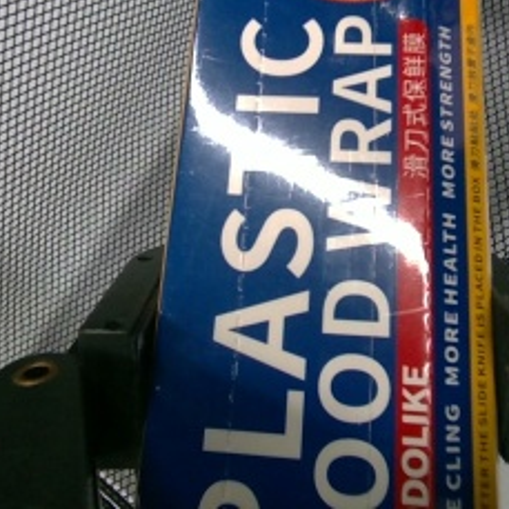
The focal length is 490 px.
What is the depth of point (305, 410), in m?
0.076
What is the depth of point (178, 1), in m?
0.269
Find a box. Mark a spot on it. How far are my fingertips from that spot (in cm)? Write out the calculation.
Where the fingertips would meet: at (306, 270), depth: about 11.2 cm
Box: at (323, 401), depth: about 7.6 cm
Ahead = object depth - fingertip depth = 7.6 - 11.2 = -3.6 cm
Right of the fingertips: about 0.0 cm
Down from the fingertips: about 1.9 cm
Distance = sqrt(ahead^2 + right^2 + down^2) = sqrt((-3.6)^2 + 0.0^2 + 1.9^2) = 4.1 cm
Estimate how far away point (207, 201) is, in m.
0.084
